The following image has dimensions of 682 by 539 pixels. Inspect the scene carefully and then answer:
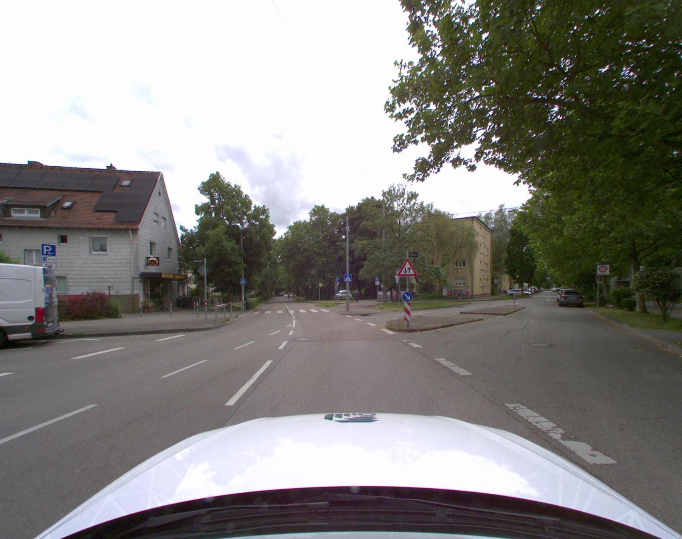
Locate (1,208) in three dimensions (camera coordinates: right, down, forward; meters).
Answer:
(-23.78, -4.16, 23.21)

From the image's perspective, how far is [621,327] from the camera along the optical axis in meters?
12.5

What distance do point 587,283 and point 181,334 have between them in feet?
144

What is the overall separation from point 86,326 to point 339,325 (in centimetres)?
1144

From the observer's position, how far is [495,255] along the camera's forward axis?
75182mm

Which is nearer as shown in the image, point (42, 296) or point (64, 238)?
point (42, 296)

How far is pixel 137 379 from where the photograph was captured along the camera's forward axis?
591cm

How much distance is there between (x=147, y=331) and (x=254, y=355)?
24.8ft

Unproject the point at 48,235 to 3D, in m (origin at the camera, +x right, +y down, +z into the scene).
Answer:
(-20.90, -2.30, 23.49)

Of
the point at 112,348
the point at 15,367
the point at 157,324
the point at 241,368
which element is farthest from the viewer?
the point at 157,324

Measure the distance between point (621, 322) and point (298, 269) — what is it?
55.9 metres

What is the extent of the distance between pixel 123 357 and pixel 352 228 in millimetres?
56104

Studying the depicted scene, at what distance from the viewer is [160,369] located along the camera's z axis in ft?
21.9

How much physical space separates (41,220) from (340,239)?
42929mm

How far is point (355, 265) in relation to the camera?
58254mm

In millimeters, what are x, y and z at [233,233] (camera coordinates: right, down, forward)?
(-11360, -3667, 34394)

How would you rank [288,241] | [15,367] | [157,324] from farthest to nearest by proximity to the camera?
[288,241] > [157,324] > [15,367]

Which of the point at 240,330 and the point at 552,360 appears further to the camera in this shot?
the point at 240,330

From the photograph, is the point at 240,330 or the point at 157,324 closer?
the point at 240,330

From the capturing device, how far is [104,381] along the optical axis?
5824 millimetres

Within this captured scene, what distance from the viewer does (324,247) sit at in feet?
211

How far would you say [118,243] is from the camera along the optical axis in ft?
79.4

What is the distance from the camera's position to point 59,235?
2370 centimetres
